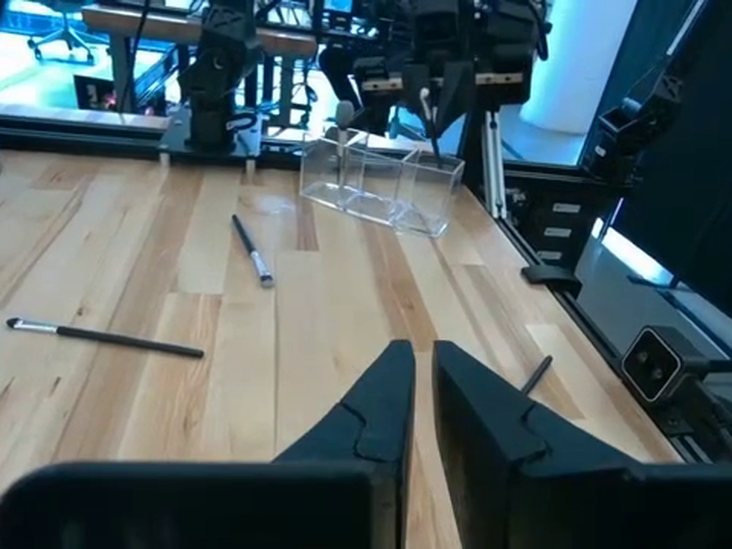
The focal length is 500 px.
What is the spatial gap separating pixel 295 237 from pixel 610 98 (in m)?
2.833

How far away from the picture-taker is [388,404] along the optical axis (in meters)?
0.074

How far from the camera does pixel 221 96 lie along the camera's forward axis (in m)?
0.627

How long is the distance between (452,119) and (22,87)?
3.662 meters

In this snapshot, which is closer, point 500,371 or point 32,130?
point 500,371

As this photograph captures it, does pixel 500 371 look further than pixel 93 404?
Yes

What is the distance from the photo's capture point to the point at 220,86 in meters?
0.618

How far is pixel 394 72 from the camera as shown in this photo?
1.703 ft

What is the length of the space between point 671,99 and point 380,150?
0.444 meters

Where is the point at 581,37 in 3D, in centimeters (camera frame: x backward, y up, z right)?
(-328.7, 160.3, 146.0)

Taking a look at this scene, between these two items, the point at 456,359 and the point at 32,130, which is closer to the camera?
the point at 456,359

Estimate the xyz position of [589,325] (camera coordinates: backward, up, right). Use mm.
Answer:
(-457, -48, 210)

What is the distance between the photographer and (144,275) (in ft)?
1.429

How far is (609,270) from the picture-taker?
2472 millimetres

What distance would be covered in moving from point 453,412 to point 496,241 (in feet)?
1.727

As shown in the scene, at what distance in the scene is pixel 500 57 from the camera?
1.839 feet

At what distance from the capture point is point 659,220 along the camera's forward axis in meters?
2.406

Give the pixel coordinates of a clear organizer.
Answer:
[380, 180]
